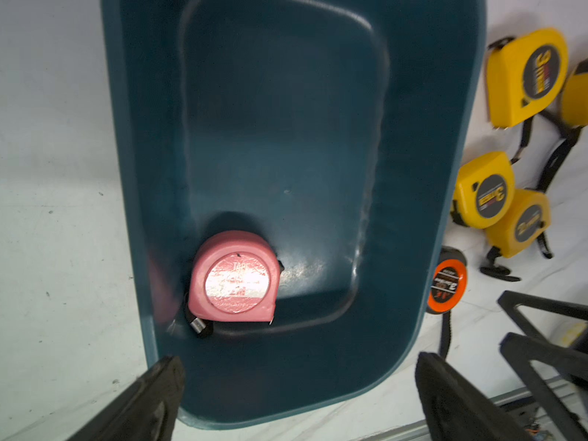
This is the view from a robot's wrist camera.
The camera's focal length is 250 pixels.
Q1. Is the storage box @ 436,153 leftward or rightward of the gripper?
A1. right

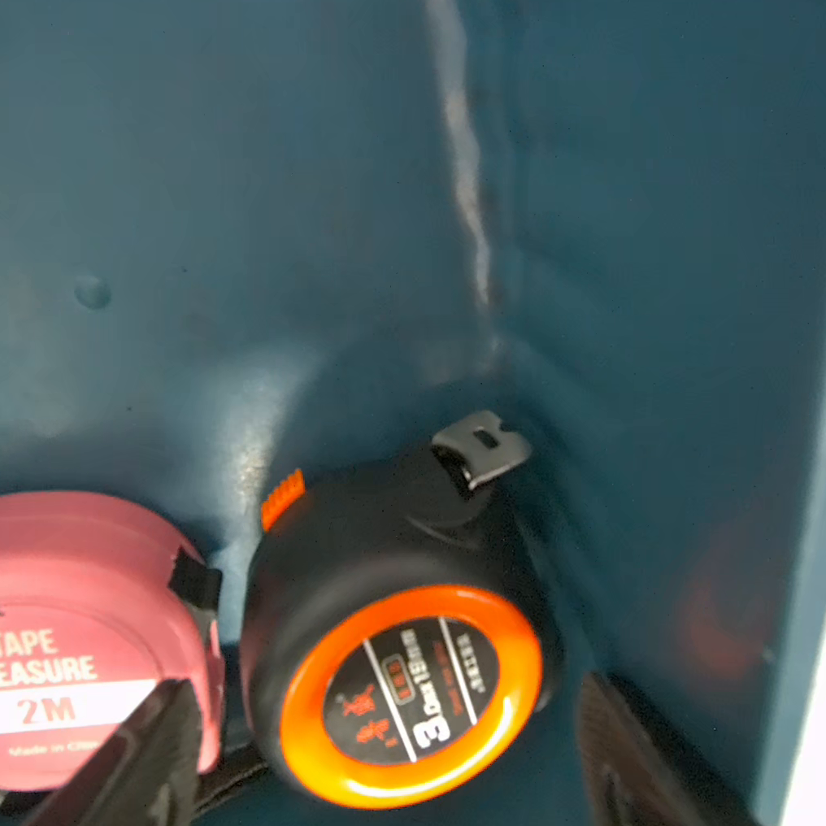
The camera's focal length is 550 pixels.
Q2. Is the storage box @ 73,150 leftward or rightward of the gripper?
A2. left

